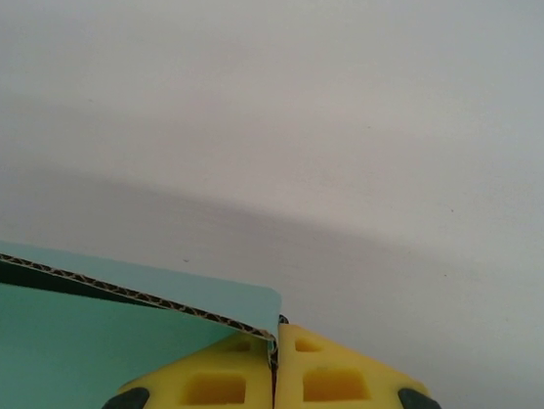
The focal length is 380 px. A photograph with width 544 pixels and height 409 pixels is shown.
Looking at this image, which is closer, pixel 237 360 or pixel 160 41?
pixel 237 360

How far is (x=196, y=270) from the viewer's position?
0.213m

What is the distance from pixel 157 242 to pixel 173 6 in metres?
0.228

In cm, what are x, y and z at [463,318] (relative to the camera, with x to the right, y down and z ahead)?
(10.0, 5.9, 19.9)

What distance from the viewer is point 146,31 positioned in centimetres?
31.7

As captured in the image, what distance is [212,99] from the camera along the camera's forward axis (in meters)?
0.277

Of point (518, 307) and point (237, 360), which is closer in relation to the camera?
point (237, 360)

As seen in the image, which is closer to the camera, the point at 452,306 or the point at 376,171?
the point at 452,306

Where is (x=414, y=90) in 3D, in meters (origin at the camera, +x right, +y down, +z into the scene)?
(0.105, -0.084, 0.280)

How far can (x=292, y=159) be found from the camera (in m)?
0.251

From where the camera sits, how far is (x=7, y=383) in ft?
0.389

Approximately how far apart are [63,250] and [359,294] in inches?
6.69

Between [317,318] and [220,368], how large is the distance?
136mm

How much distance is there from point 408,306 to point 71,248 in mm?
192

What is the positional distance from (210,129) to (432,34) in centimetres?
20.0

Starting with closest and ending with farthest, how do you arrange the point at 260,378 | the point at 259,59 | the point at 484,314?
the point at 260,378 < the point at 484,314 < the point at 259,59

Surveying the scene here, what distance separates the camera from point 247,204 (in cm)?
23.4

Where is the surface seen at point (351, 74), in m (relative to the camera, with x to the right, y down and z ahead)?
(0.060, -0.098, 0.288)

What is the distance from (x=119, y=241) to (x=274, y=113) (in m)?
0.134

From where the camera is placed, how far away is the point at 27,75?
0.959 ft

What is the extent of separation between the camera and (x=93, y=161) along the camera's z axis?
251 millimetres

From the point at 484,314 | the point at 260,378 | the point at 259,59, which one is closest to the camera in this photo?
the point at 260,378

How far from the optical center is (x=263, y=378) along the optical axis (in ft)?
0.223
